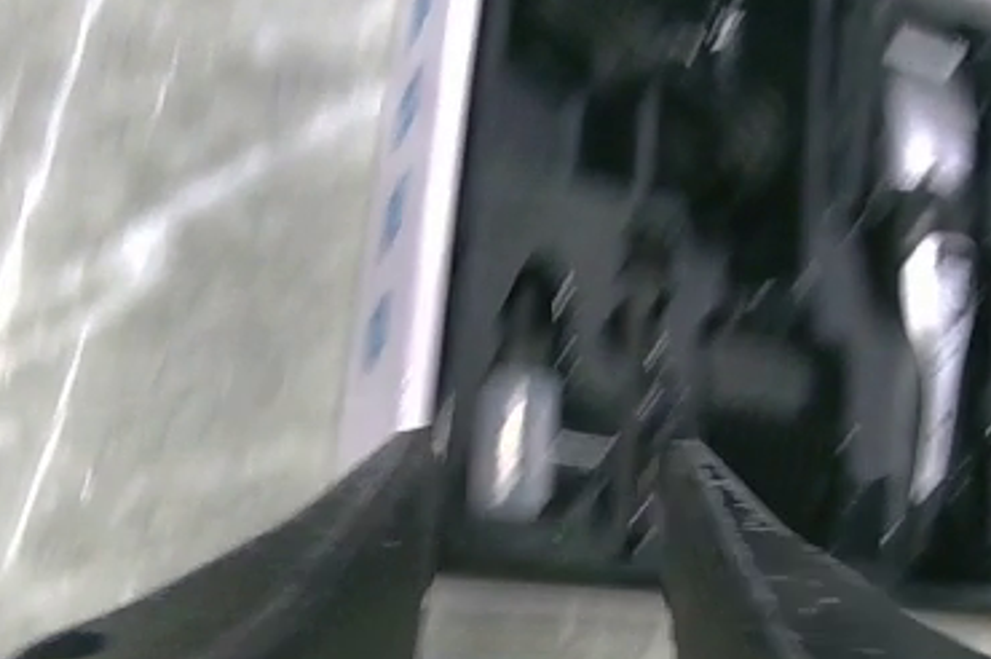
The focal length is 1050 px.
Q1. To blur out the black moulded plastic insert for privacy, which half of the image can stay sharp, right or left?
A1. Left

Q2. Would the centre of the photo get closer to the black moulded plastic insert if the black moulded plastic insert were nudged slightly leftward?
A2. Yes

